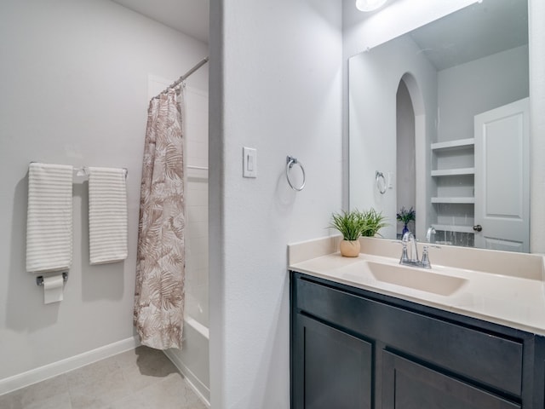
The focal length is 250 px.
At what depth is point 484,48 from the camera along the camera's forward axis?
1.16 meters

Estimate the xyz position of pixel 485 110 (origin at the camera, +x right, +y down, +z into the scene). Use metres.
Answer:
(0.98, -0.43, 1.15)

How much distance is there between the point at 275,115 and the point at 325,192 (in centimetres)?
54

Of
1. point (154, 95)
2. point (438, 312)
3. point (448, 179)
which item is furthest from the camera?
point (154, 95)

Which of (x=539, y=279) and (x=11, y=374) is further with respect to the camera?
(x=11, y=374)

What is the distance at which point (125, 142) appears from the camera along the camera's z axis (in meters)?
1.96

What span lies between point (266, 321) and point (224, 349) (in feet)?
0.72

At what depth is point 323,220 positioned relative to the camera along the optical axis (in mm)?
1462

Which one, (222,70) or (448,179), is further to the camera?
(448,179)

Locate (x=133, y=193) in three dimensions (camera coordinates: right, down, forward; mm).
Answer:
(-1111, -85, 2006)

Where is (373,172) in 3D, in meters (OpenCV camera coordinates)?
(0.63, -0.20, 1.56)

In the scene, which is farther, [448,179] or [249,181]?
[448,179]

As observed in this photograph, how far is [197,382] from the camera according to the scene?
1517mm

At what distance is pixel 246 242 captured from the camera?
1.07 metres

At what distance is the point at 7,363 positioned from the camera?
1505 millimetres

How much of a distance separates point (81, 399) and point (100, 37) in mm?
2380

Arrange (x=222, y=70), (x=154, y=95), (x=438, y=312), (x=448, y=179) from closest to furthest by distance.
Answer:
(x=438, y=312) < (x=222, y=70) < (x=448, y=179) < (x=154, y=95)

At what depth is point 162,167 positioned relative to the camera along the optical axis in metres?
1.71

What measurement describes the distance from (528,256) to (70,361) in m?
2.66

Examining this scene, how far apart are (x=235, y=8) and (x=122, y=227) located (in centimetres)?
162

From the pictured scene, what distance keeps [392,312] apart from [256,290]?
54cm

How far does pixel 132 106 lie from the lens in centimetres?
199

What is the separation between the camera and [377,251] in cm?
147
